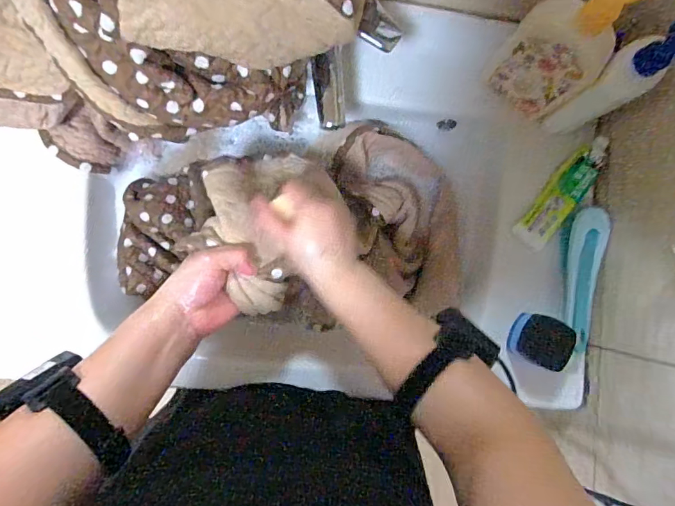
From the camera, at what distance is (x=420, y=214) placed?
630 mm

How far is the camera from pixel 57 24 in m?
0.37

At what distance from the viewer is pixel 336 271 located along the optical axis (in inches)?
16.89

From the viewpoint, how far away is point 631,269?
519 millimetres

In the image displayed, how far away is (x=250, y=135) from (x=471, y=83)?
0.32 metres

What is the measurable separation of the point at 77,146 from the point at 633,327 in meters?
0.70

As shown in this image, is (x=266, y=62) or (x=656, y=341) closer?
(x=266, y=62)

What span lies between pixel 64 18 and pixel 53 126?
0.650ft

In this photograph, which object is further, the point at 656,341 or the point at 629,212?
the point at 629,212

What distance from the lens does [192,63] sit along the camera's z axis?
1.254ft

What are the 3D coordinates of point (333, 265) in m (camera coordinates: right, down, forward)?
(-0.003, 0.012, 0.431)

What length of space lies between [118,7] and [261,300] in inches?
10.74

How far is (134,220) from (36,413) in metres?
0.27

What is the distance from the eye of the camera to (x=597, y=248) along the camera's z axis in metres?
0.55

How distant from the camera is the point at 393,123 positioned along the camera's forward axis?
61.2 centimetres

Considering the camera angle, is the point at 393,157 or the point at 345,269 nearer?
the point at 345,269

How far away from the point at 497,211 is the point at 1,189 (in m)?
0.64

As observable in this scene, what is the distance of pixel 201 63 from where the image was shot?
38.2 centimetres

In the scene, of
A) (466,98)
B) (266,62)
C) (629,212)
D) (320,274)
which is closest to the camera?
(266,62)

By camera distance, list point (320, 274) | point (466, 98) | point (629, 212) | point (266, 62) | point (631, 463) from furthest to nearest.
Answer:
point (466, 98), point (629, 212), point (631, 463), point (320, 274), point (266, 62)

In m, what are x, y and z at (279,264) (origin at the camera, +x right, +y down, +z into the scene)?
(-0.060, 0.013, 0.466)

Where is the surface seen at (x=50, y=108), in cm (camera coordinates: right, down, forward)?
(-30.9, -15.6, 48.5)

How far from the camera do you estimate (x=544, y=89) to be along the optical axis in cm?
51.7
